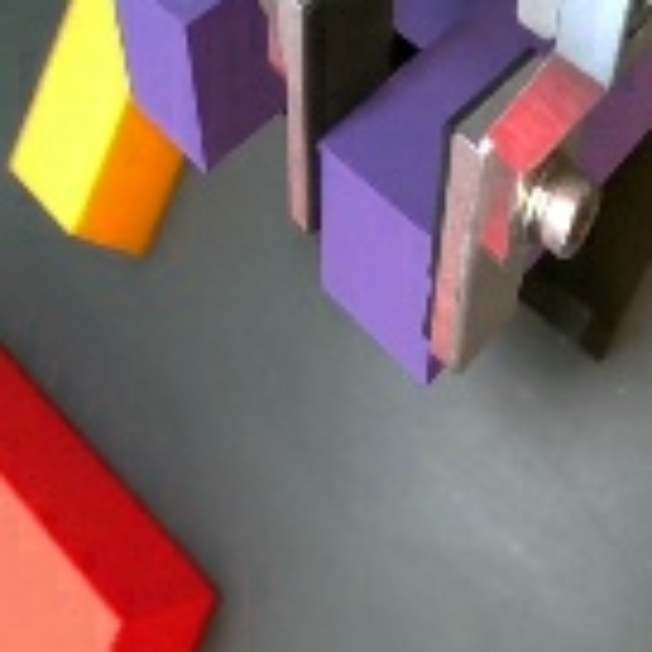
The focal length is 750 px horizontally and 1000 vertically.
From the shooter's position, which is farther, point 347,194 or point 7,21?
point 7,21

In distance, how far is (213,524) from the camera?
0.881ft

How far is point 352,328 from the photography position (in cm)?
25.1

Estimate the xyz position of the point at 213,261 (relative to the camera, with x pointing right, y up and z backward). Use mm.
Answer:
(-41, 17, -278)

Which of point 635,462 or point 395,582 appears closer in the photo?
point 635,462

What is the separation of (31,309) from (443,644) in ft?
0.649

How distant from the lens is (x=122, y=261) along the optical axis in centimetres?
29.6

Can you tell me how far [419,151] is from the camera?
151 millimetres

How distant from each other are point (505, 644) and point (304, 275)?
0.112 meters

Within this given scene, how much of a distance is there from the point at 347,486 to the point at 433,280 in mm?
121

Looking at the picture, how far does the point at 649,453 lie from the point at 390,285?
10.1 centimetres

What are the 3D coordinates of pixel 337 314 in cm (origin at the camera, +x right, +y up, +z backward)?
(0.4, 0.3, -25.4)

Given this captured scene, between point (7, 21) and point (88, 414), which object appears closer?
point (88, 414)

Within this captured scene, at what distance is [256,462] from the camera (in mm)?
263

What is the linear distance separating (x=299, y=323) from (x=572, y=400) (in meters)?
0.093

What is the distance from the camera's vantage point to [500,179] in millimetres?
116

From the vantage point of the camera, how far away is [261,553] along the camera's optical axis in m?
0.259

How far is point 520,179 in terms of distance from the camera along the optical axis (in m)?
0.113

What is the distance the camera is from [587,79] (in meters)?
0.118

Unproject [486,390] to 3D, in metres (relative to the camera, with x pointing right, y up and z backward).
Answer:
(0.050, -0.015, -0.230)

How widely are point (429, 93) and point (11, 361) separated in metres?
0.220

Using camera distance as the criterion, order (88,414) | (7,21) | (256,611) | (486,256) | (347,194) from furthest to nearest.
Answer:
(7,21)
(88,414)
(256,611)
(347,194)
(486,256)

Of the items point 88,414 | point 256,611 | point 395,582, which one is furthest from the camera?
point 88,414
